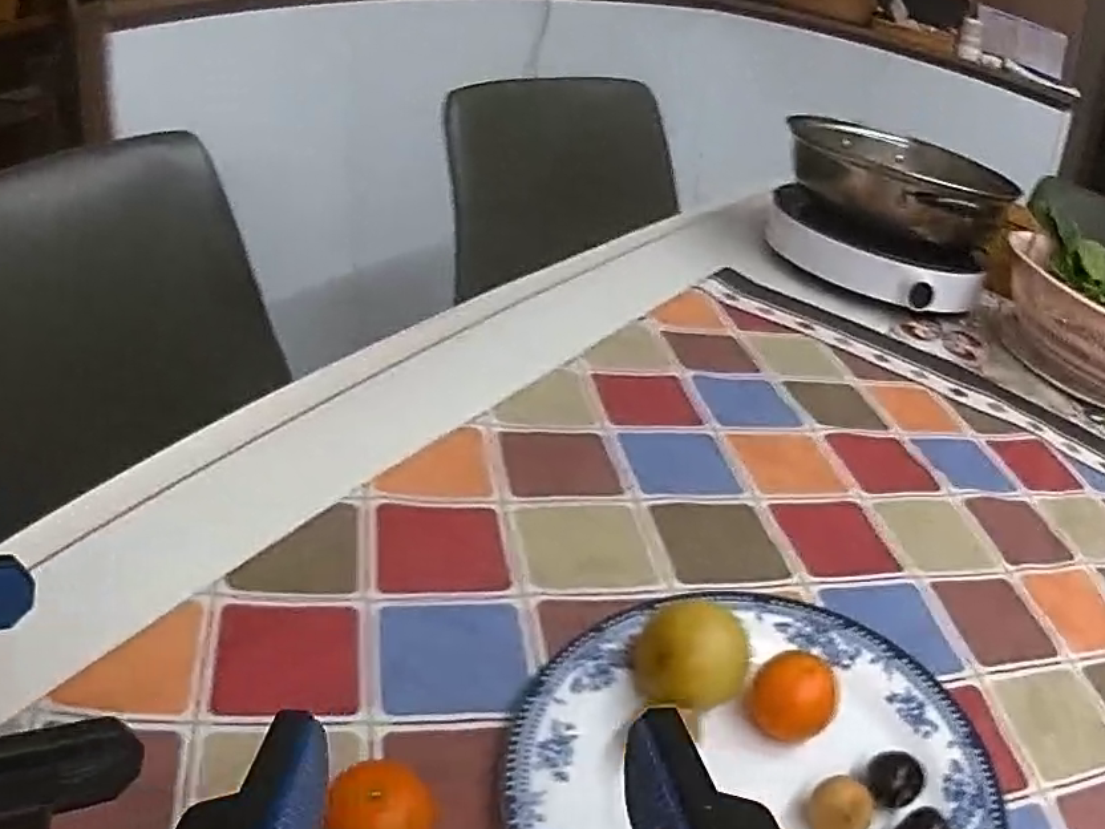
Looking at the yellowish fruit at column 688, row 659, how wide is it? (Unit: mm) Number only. 51
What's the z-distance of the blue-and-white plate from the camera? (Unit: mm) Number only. 307
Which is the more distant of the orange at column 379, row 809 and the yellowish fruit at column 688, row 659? yellowish fruit
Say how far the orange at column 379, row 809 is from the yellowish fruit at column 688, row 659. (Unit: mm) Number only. 137
